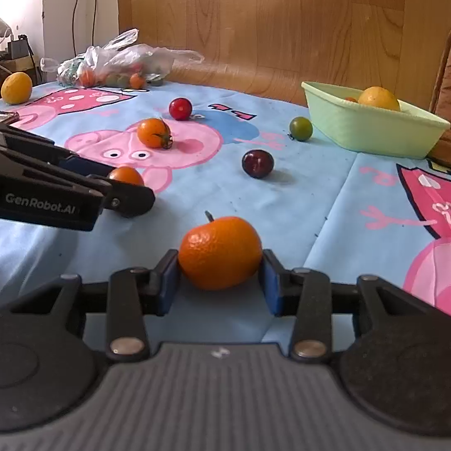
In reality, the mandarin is 3cm wide.
